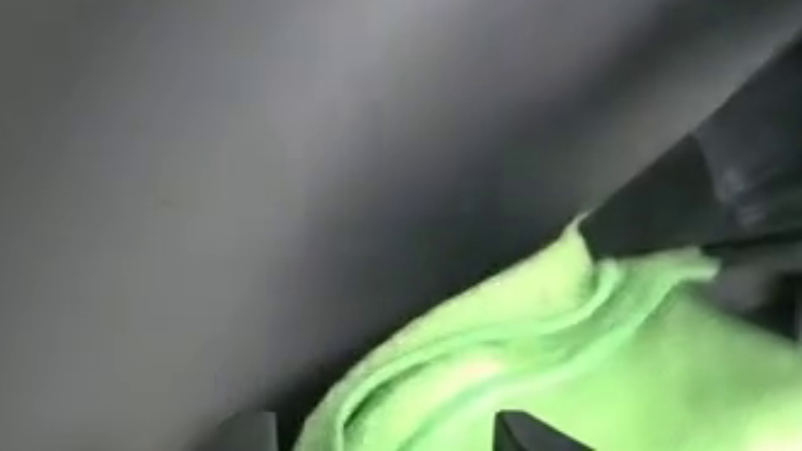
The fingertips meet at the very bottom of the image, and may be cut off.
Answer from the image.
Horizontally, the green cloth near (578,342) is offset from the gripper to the right.
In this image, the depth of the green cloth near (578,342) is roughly 0.192 m.
